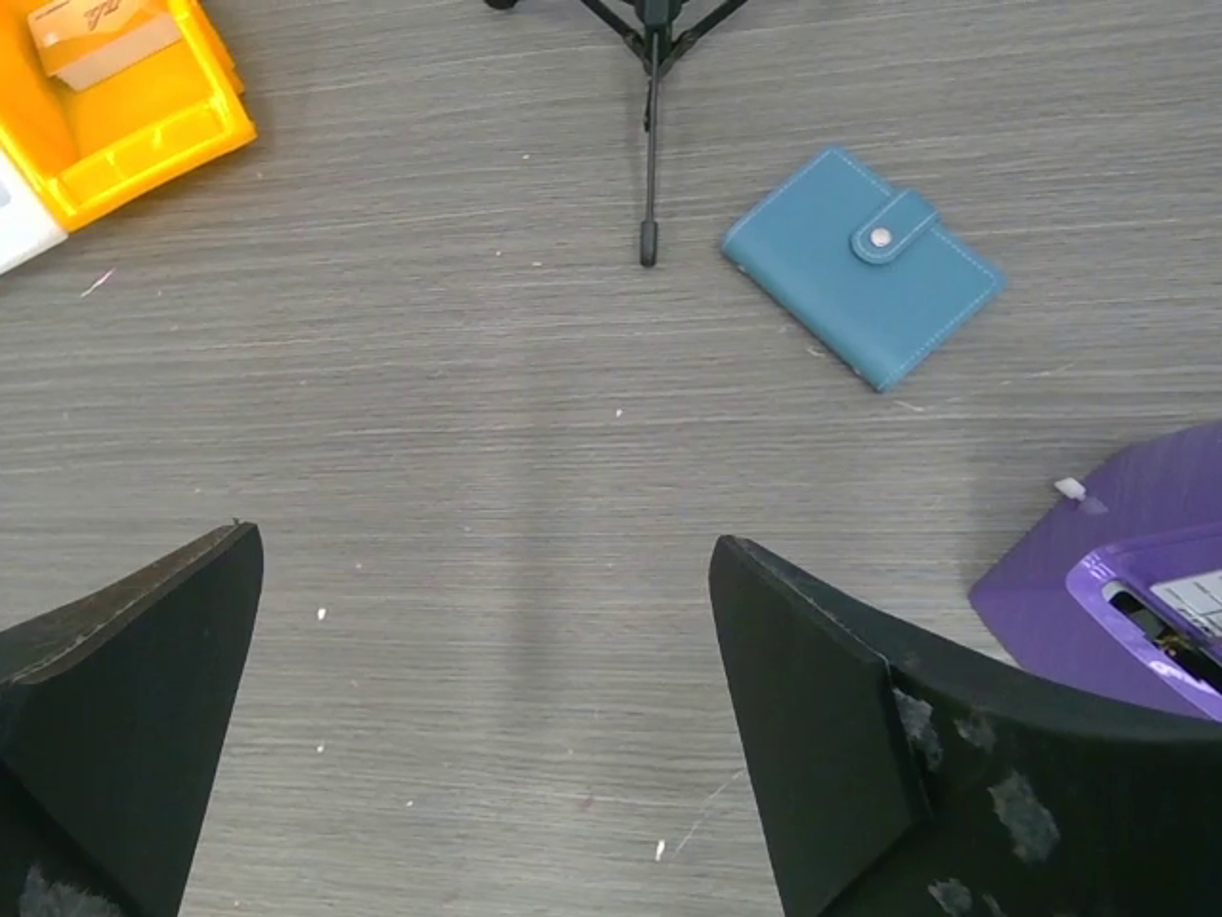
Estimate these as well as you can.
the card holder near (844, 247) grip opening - 0.102 metres
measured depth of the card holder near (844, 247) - 0.379 metres
